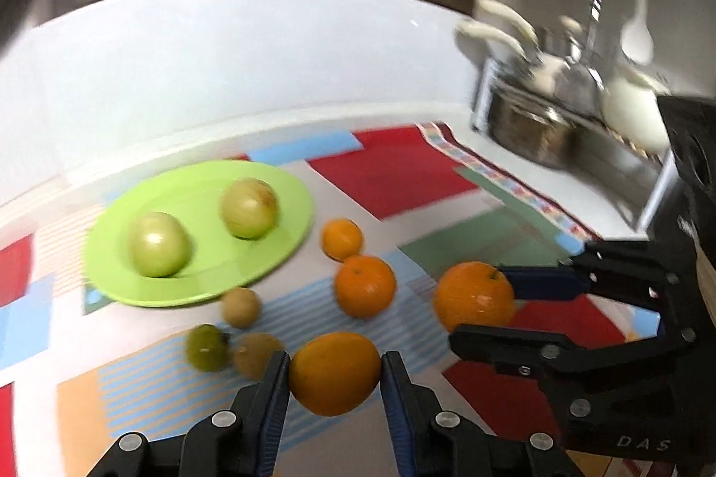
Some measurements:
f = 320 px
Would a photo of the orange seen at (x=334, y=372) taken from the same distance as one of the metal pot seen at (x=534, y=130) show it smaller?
yes
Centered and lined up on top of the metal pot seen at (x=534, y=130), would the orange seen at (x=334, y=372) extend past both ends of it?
no
